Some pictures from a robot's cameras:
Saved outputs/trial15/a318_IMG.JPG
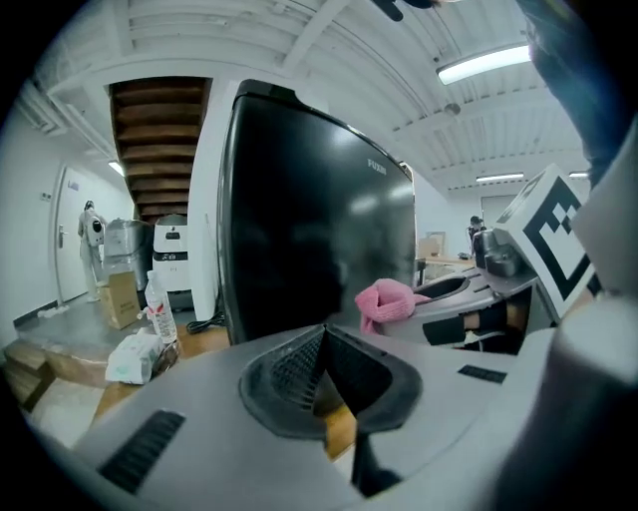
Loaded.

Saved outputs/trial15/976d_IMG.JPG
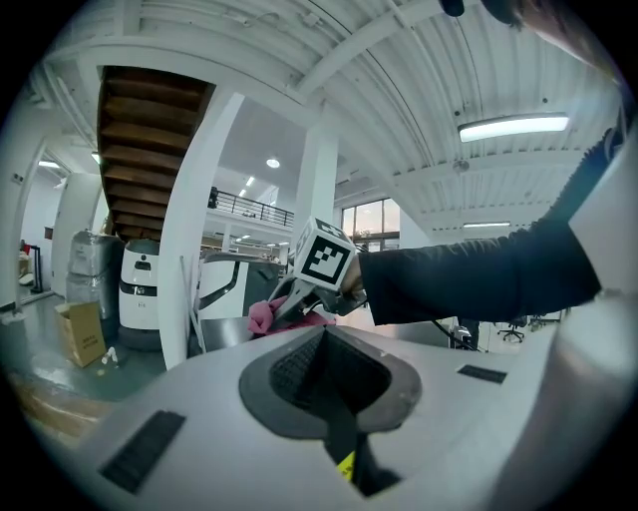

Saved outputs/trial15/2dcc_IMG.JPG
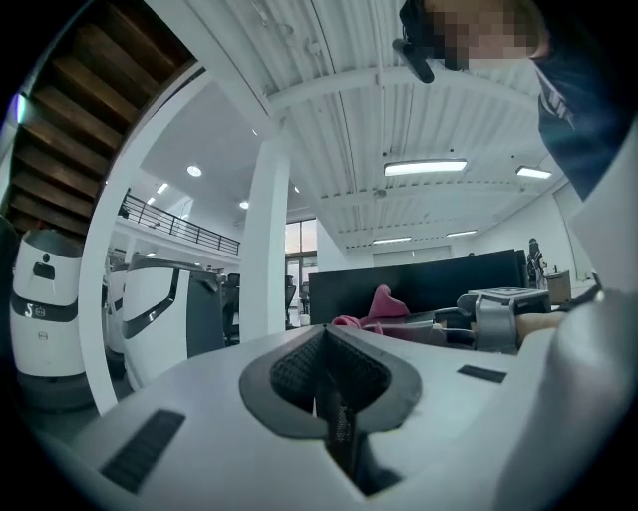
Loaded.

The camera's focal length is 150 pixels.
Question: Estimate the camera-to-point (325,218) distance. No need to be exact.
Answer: 3.24 meters

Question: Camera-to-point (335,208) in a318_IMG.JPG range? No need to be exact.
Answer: 0.18 meters

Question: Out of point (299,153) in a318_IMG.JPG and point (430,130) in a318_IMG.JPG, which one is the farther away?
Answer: point (430,130) in a318_IMG.JPG

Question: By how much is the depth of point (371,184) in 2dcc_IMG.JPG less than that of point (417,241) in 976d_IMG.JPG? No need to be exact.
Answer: 2.59 meters

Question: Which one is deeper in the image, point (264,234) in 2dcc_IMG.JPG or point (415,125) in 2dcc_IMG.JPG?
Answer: point (415,125) in 2dcc_IMG.JPG

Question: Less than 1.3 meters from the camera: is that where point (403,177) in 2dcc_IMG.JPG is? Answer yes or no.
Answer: no

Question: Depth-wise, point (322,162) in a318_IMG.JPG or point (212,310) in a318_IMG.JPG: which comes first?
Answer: point (322,162) in a318_IMG.JPG

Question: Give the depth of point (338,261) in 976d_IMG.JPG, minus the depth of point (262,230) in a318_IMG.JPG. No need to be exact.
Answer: 0.05 meters

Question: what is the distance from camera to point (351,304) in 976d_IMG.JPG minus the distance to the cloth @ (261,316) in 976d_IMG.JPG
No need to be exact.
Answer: 0.04 meters

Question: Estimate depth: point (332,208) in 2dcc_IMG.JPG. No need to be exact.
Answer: 2.95 meters

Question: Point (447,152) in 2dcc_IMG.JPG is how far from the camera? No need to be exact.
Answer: 1.60 meters

